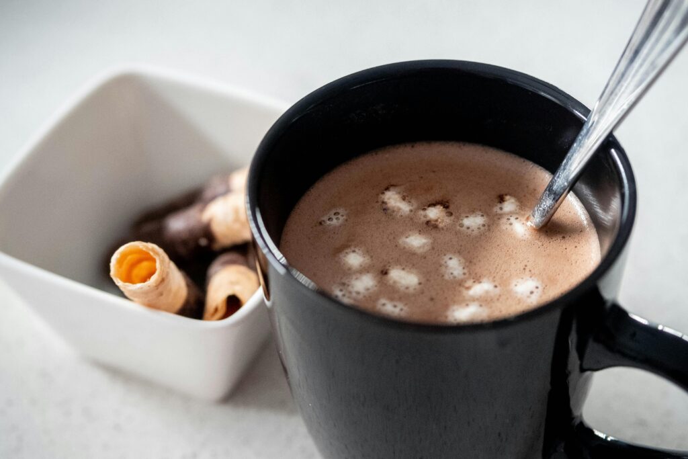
Is the chocolate-coated wafer roll @ (199, 228) farther from the camera than the mug rim @ (439, 64), or is it the other way around?
the chocolate-coated wafer roll
How far from the chocolate-coated wafer roll @ (199, 228) is the mug rim @ (439, 64)?
12.7 centimetres
Who's farther from the camera here, the point at (555, 16) or the point at (560, 103)?
the point at (555, 16)
How far into the scene is the point at (183, 239), counting from the camera?
40.2 centimetres
distance camera the point at (410, 126)
31.5 centimetres
I need the actual distance from the point at (555, 16) to the point at (410, 126), not the on-screen one.
20.2 centimetres
Judging from the image, how far is the point at (183, 239) from the point at (560, 103)?
15.3 centimetres
